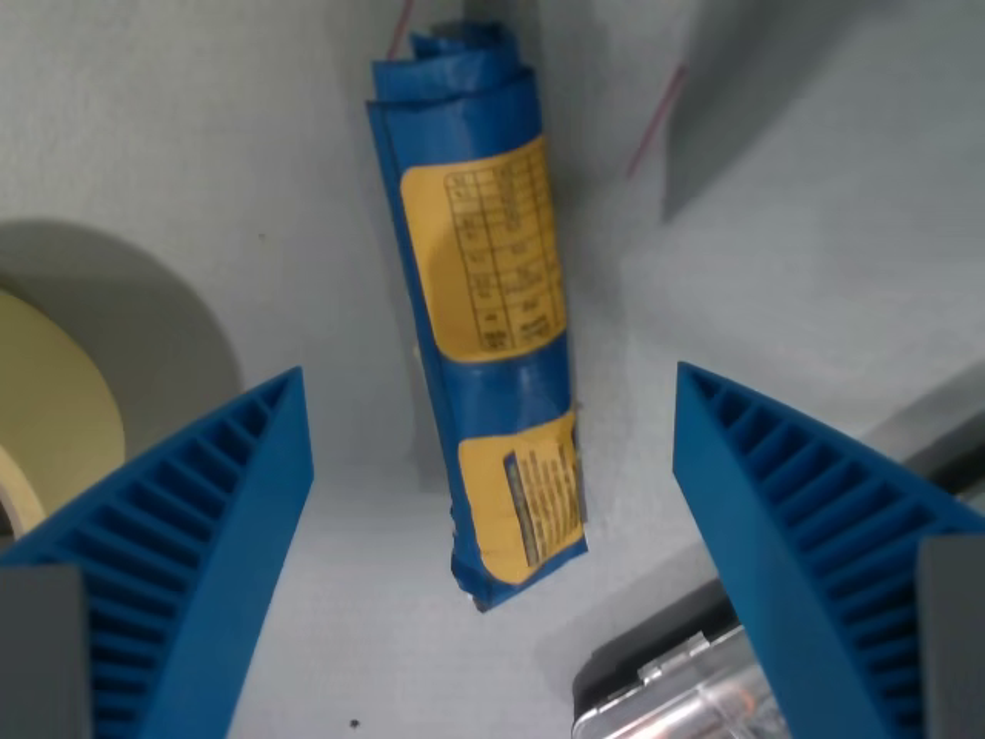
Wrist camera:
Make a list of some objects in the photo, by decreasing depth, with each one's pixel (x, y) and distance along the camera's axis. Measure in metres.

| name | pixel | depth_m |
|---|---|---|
| clear plastic case | [702, 688] | 0.293 |
| yellow tape roll | [62, 425] | 0.237 |
| blue rolled plastic wrapper | [456, 127] | 0.200 |

